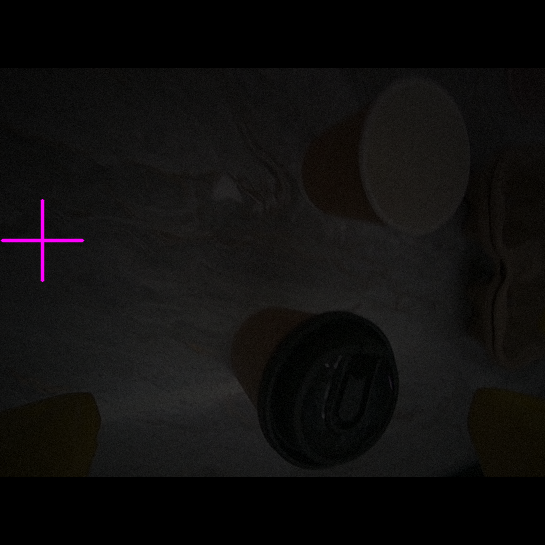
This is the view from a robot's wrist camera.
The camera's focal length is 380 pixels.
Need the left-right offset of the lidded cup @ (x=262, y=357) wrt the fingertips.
Left by 0.4 inches
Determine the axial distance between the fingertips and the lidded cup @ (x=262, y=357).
Approximately 3.8 inches
